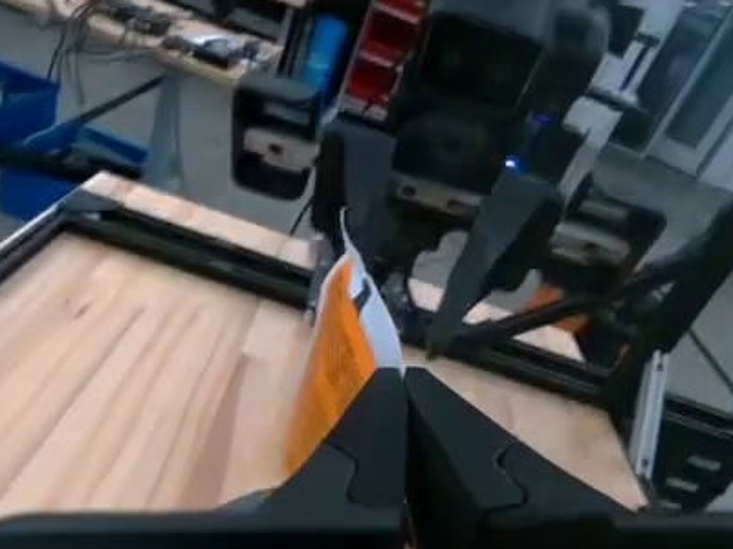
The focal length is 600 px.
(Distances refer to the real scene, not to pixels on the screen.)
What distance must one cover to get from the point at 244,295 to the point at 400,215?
477 millimetres

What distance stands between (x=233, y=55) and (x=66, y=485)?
1.791 meters

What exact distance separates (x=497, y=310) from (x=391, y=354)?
823 mm

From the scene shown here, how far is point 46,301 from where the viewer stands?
58.4 centimetres

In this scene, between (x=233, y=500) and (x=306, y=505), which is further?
(x=233, y=500)

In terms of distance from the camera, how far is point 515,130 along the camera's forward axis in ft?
0.834

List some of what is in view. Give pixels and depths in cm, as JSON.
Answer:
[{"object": "sachet", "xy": [349, 357], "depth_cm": 11.6}]

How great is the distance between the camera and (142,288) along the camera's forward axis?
657 millimetres

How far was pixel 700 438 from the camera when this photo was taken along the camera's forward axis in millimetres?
793

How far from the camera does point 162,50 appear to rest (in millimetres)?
1803

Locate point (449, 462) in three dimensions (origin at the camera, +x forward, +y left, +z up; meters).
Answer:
(0.071, -0.010, -0.023)

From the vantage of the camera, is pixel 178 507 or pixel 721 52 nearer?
pixel 178 507

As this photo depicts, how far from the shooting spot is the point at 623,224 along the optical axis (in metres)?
0.254

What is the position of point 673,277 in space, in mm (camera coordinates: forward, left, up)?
(697, -356, -4)

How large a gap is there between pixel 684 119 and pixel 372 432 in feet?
18.568

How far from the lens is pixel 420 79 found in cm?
25.3

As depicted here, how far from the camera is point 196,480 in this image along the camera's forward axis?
46.8 centimetres

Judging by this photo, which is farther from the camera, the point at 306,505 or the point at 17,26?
the point at 17,26
